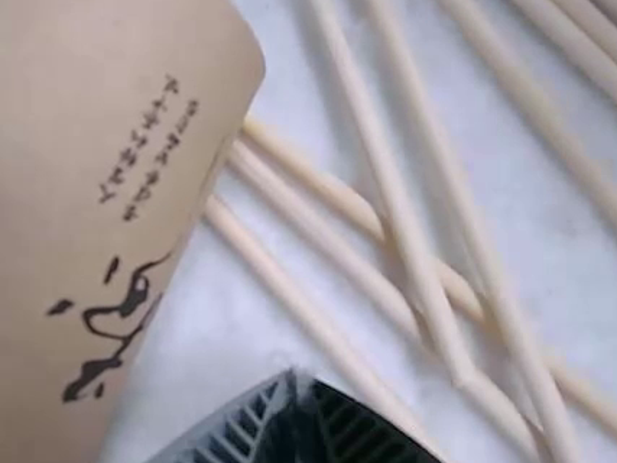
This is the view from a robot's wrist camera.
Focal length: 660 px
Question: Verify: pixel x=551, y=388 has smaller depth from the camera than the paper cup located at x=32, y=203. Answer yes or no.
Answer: No.

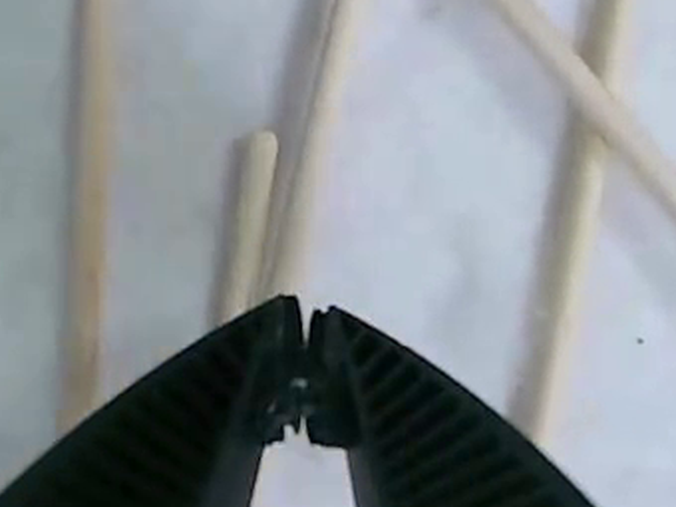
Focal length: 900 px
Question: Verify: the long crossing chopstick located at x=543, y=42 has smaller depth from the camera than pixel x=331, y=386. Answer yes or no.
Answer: No.

